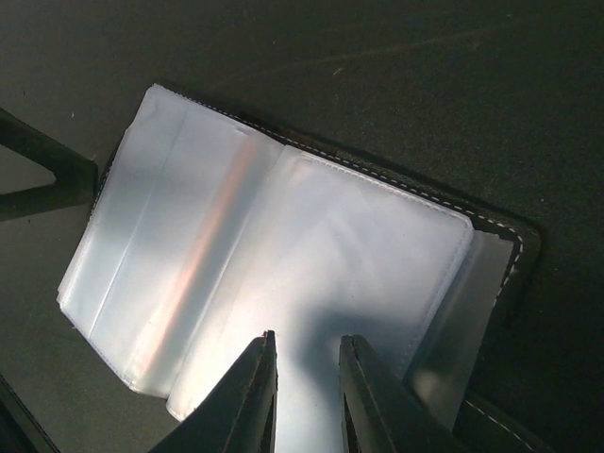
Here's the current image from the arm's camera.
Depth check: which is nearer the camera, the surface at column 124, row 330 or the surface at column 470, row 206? surface at column 470, row 206
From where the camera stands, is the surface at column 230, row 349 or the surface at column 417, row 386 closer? surface at column 417, row 386
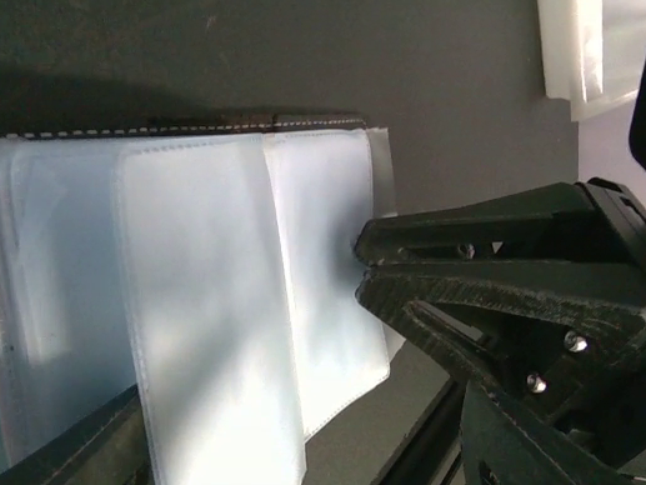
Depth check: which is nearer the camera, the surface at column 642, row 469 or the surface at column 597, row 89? surface at column 642, row 469
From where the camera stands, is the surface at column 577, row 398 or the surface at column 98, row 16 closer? surface at column 98, row 16
